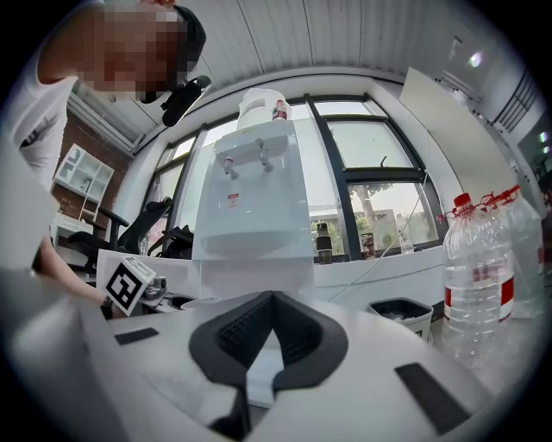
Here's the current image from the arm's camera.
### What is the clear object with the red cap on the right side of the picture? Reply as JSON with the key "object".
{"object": "plastic bottle"}

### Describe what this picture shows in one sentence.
A fisheye view from a black gripper shows a white water dispenser in front of windows, with a person in a white shirt on the left and large clear plastic bottles on the right.

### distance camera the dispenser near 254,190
34.3 centimeters, roughly.

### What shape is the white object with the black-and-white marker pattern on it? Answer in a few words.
Cube-shaped

